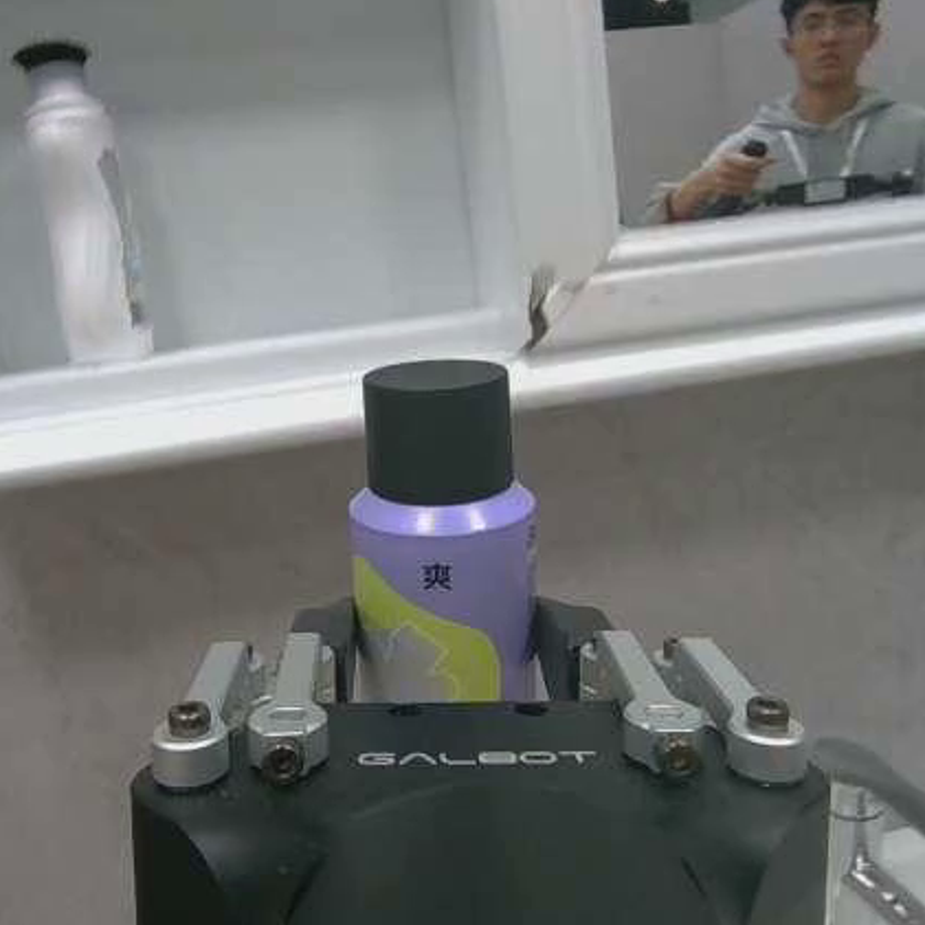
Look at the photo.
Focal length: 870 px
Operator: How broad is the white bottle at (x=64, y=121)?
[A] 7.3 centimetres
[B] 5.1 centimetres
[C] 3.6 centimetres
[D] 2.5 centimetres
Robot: [C] 3.6 centimetres
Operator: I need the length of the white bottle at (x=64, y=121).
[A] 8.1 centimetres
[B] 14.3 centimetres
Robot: [B] 14.3 centimetres
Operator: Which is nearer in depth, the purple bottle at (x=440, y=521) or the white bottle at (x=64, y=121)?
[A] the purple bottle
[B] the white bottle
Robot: [A] the purple bottle
